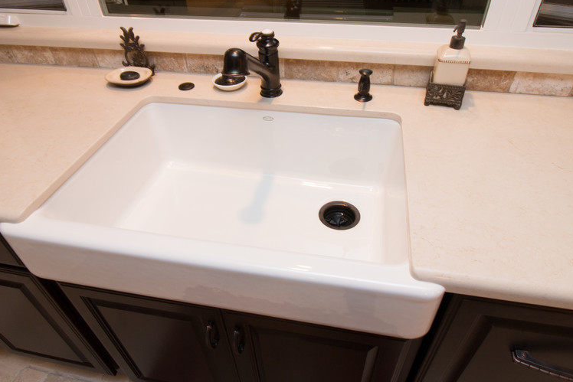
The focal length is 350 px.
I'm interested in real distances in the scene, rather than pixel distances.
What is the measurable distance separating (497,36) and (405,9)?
269mm

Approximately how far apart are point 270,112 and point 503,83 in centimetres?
64

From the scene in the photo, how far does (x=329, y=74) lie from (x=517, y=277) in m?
0.73

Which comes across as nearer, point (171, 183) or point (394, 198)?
point (394, 198)

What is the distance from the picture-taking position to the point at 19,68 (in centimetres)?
118

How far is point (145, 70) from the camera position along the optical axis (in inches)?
42.1

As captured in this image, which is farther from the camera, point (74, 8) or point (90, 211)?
point (74, 8)

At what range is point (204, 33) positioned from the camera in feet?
3.64

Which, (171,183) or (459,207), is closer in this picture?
(459,207)

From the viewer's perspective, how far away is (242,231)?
0.88 m

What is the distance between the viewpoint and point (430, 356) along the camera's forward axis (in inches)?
27.2

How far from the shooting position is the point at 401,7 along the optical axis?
1.05 metres

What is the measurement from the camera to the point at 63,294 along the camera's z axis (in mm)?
878

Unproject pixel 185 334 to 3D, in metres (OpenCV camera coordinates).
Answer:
(-0.24, 0.33, 0.84)

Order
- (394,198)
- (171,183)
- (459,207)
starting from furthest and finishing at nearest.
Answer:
(171,183)
(394,198)
(459,207)

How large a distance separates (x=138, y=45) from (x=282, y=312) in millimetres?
901

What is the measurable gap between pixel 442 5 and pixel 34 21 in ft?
4.27

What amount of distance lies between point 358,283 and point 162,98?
780mm

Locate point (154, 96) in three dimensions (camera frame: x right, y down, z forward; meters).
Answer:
(-0.37, -0.27, 1.01)

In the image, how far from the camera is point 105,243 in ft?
1.99

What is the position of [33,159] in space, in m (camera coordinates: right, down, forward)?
(-0.55, -0.07, 0.78)

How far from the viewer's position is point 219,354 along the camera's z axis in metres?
0.88

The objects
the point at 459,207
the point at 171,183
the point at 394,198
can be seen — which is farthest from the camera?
the point at 171,183
